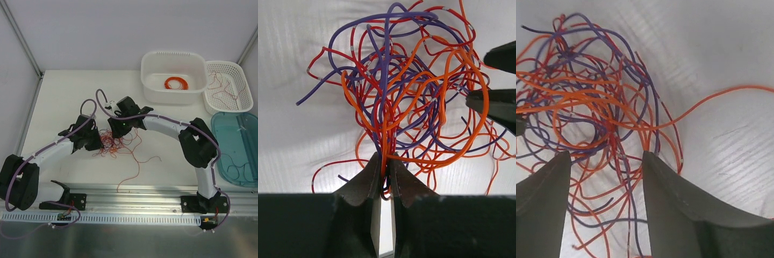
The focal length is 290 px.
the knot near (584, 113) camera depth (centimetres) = 22.5
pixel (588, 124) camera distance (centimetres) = 23.0
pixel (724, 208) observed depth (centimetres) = 8.3
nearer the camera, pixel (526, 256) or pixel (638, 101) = pixel (526, 256)
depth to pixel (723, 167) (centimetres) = 22.1
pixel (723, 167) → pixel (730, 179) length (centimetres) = 1.0
